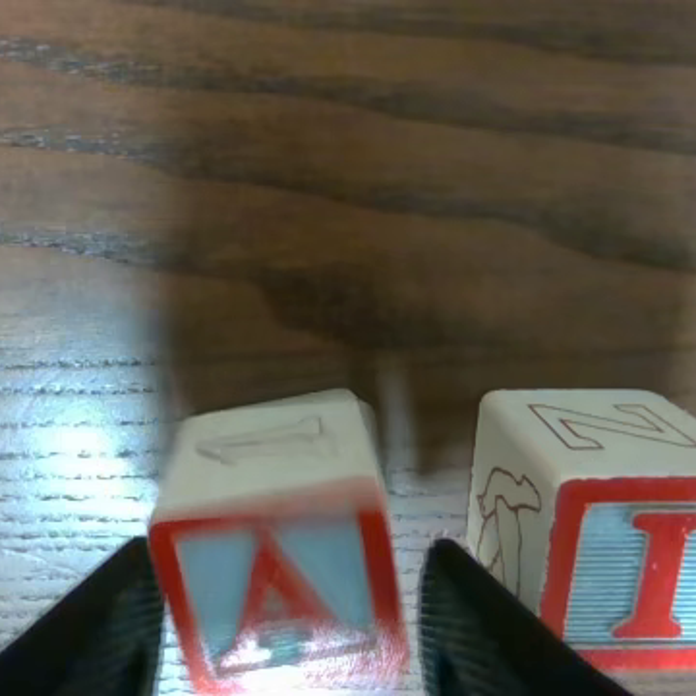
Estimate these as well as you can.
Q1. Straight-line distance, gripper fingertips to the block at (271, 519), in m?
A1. 0.026

